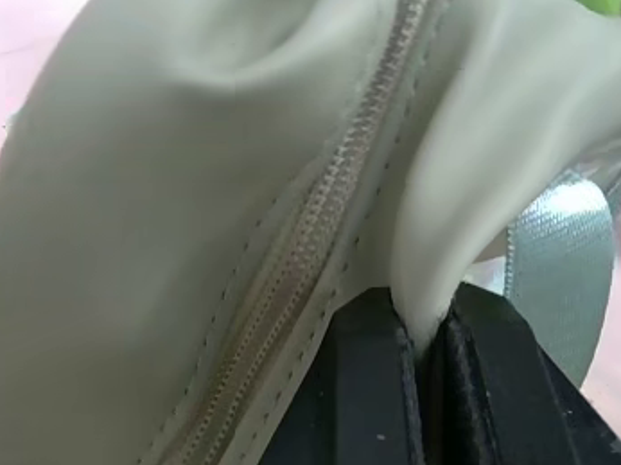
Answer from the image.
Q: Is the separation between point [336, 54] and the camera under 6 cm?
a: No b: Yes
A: a: No
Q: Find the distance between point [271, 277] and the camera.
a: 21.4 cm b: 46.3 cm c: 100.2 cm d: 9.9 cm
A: d: 9.9 cm
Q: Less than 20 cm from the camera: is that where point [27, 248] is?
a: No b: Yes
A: b: Yes
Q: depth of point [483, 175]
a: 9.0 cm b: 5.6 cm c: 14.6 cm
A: a: 9.0 cm
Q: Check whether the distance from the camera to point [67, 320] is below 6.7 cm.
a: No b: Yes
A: a: No
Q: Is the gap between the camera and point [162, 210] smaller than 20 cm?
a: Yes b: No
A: a: Yes
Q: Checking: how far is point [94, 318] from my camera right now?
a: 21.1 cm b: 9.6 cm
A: b: 9.6 cm
